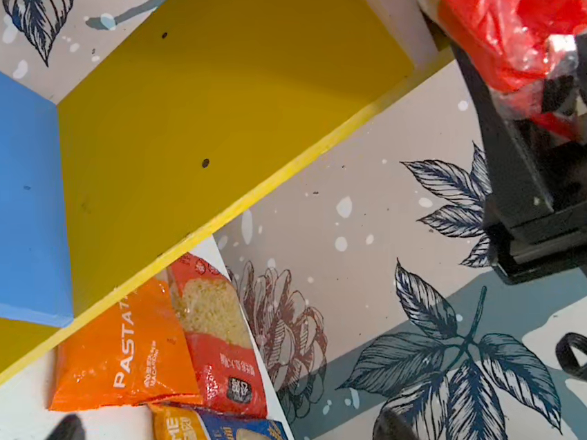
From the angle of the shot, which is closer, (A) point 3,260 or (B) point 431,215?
(A) point 3,260

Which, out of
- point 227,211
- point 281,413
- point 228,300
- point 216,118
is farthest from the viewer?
point 281,413

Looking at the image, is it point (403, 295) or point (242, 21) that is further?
point (403, 295)

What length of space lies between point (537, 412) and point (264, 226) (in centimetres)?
49.3

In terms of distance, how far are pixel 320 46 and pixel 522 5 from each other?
0.430 feet

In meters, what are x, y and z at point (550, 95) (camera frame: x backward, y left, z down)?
(-0.193, -0.098, -0.047)

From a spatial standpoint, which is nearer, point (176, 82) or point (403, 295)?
point (176, 82)

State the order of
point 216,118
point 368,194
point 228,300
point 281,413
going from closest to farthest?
point 216,118 < point 228,300 < point 281,413 < point 368,194

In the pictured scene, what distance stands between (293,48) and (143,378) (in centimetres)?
37.4

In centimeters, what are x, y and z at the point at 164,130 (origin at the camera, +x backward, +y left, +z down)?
(-31.2, 9.1, -5.9)

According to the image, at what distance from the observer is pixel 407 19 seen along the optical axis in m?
0.217

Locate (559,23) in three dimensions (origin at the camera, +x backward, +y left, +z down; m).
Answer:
(-0.154, -0.082, -0.058)

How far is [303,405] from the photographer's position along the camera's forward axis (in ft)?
2.801

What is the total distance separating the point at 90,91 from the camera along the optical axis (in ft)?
1.233

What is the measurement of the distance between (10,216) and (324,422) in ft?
2.203

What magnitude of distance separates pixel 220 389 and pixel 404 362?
32.8cm

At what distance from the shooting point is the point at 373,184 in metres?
0.845

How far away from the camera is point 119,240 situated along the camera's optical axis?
11.90 inches

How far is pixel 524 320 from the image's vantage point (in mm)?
736

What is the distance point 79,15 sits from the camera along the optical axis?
55.7 cm

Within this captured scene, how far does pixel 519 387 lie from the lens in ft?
2.395

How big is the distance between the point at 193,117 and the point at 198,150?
0.025 m

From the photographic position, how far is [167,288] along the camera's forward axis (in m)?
0.606
